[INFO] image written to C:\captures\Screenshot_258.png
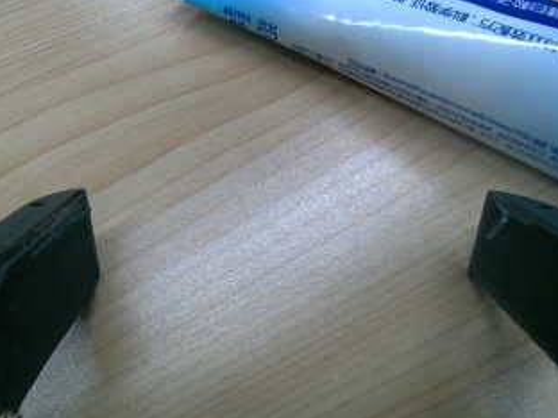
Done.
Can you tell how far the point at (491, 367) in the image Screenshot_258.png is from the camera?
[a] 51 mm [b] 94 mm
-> b
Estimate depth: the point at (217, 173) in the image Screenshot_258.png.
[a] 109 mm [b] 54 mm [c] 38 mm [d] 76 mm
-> a
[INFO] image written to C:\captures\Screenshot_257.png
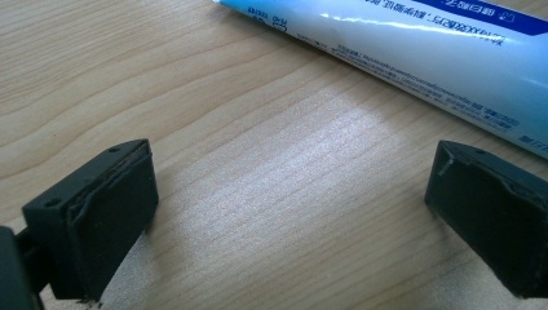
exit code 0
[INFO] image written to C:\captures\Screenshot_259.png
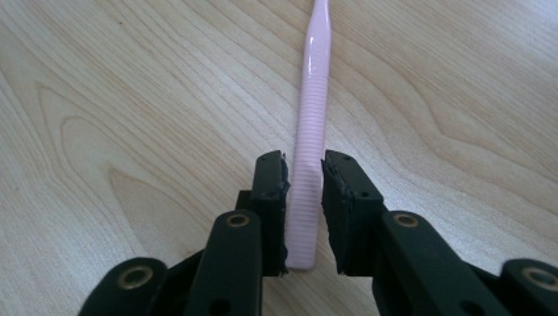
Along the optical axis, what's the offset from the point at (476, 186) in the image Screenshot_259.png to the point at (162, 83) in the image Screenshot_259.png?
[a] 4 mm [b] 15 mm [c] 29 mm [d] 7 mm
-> c
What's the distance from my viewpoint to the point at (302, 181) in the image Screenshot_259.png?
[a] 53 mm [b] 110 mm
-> b
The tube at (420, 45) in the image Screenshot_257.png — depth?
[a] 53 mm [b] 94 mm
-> b
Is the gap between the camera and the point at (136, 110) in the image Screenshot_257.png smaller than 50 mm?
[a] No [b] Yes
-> a
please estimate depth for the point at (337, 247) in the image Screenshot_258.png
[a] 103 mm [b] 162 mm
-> a
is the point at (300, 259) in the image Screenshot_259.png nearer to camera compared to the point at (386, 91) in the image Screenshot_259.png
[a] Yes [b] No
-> a
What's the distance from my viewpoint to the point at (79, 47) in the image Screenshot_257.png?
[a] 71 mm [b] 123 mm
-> b
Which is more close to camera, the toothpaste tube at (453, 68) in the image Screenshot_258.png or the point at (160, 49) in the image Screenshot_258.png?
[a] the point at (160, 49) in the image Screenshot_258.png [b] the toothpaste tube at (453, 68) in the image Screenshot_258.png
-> b
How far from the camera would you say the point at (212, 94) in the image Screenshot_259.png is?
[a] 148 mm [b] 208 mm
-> a
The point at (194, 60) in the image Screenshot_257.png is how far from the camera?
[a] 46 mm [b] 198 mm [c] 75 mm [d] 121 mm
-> d
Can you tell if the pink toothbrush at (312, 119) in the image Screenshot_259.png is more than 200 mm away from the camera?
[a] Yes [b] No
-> b
